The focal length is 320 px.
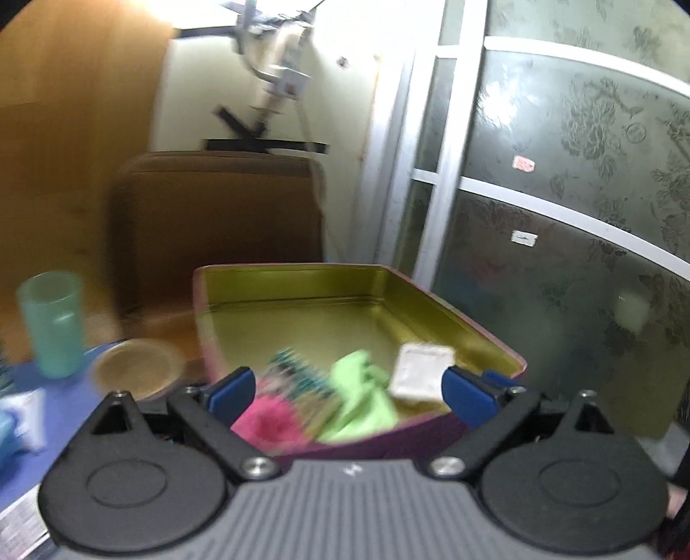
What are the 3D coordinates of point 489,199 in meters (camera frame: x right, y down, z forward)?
(0.224, -0.158, 0.477)

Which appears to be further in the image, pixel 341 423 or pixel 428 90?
pixel 428 90

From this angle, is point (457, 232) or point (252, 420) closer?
point (252, 420)

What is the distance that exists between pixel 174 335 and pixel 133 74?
351 millimetres

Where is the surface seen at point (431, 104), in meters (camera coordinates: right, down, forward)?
(0.155, -0.378, 0.541)

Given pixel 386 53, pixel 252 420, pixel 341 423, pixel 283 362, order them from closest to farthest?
pixel 252 420 < pixel 341 423 < pixel 283 362 < pixel 386 53

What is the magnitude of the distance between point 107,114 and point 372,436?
448mm

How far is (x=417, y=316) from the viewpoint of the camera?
1.574 feet

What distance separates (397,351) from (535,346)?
0.784 feet

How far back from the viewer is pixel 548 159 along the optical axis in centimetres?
39.3

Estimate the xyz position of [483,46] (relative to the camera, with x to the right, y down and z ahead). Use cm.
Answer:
(23.2, -44.4, 40.5)

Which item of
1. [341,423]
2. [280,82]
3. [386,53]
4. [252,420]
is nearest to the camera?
[252,420]

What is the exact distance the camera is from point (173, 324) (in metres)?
0.388

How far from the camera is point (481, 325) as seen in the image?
20.63 inches

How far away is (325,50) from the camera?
17.44 inches

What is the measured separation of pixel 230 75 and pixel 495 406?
0.491 m

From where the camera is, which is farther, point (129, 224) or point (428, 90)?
point (428, 90)

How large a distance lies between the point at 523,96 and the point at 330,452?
55.1cm

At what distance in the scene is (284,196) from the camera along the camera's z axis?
1.580 ft

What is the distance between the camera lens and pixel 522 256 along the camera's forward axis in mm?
457

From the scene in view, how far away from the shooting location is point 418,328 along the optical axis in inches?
18.77

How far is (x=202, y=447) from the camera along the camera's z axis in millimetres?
71

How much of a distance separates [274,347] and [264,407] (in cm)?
16.4
